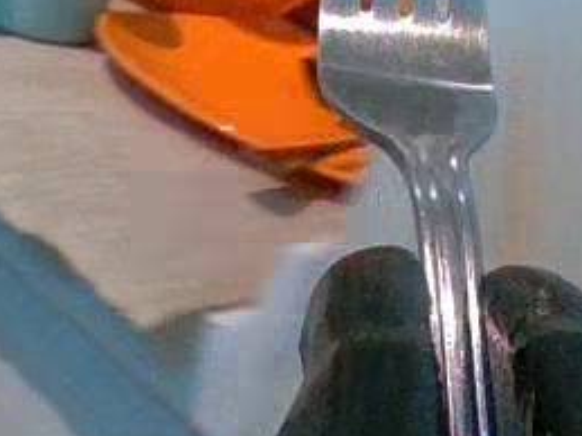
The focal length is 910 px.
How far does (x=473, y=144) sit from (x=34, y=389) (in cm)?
25.8

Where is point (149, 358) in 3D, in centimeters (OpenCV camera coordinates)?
(-3.9, 3.9, 25.7)

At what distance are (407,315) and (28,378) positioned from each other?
0.28 m

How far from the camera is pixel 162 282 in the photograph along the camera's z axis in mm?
267

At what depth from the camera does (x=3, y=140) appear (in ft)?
1.05

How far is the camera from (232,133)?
0.38 metres

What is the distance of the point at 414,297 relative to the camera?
0.278ft

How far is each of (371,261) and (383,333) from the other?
18mm

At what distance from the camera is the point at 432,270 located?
0.10 metres

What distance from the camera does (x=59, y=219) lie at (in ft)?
0.93

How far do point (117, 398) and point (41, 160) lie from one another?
83 mm

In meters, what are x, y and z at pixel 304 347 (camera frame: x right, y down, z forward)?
(0.001, 0.012, 0.085)

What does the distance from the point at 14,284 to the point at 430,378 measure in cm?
28.6

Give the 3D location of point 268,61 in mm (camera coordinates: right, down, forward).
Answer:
(-11, -86, 506)

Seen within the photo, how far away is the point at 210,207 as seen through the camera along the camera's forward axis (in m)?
0.32

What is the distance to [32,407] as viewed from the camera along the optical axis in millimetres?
341

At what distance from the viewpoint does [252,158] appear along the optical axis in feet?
1.23
